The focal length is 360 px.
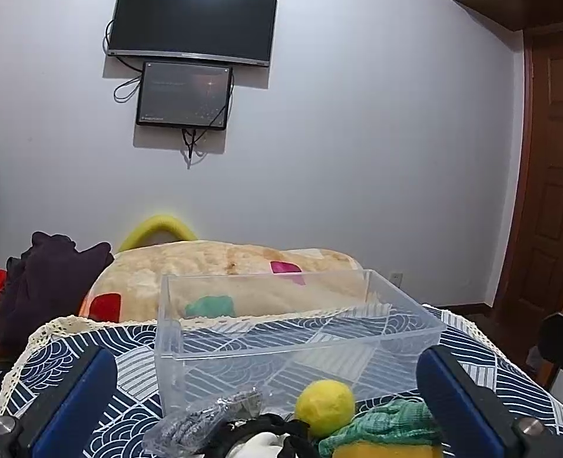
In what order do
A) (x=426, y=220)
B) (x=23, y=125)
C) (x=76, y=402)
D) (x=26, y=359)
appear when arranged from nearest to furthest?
(x=76, y=402) → (x=26, y=359) → (x=23, y=125) → (x=426, y=220)

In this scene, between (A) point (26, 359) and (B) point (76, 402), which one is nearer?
(B) point (76, 402)

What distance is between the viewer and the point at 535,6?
146.2cm

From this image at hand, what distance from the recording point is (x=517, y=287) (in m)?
1.990

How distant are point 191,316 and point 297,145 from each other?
54.74 inches

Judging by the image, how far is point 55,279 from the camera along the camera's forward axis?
67.9cm

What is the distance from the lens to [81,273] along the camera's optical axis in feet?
2.421

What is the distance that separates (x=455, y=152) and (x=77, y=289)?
202.8 centimetres

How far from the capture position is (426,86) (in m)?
1.811

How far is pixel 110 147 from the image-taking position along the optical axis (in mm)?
1463

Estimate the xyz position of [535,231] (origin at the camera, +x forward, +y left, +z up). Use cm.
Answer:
(187.6, -160.3, 0.5)

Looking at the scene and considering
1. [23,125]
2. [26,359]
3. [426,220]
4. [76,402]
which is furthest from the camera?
[426,220]

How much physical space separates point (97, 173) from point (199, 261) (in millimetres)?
942

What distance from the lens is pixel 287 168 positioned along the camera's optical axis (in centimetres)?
170.5

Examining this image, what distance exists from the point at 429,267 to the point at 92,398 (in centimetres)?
221.1

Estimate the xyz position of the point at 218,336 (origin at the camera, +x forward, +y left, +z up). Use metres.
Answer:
(0.401, 0.073, -0.124)

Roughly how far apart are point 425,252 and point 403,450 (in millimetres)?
2018

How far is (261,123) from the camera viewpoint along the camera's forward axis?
162.5 centimetres

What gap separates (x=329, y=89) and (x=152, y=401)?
166.0cm

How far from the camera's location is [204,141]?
5.167ft

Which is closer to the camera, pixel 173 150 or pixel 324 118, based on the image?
pixel 173 150

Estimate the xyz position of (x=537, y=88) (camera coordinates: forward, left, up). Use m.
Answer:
(1.817, -1.695, 0.946)

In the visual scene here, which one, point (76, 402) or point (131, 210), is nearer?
point (76, 402)
